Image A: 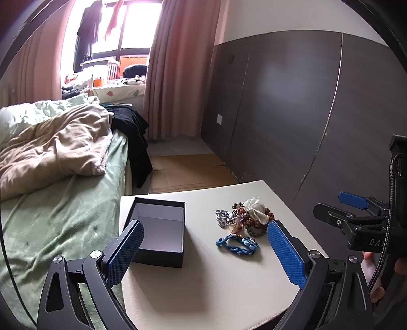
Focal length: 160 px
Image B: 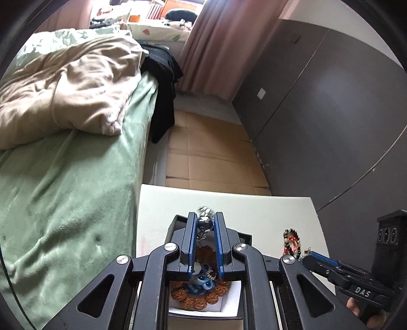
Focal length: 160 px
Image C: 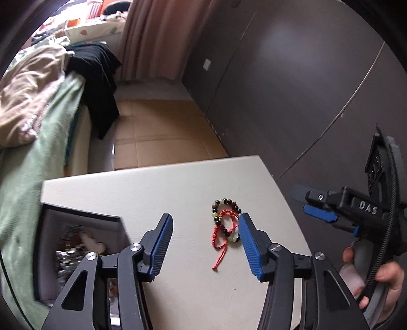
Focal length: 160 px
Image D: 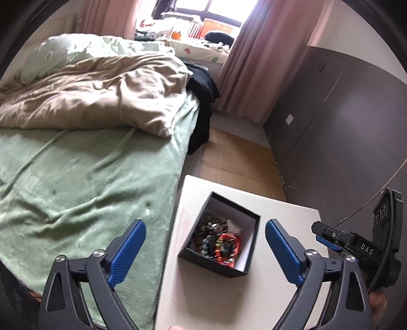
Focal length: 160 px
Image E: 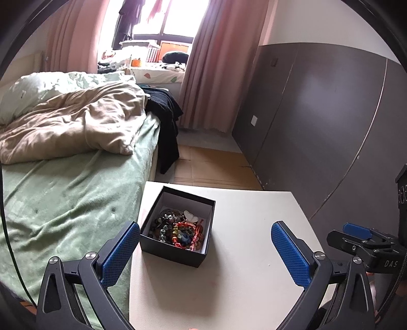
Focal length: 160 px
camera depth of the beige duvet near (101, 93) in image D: 36.0 cm
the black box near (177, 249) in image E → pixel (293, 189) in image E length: 88.4 cm
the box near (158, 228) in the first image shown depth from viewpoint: 30.6 cm
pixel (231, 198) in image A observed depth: 42.4 cm
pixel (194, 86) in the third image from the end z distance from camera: 126.4 cm
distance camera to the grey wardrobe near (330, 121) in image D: 73.5 cm
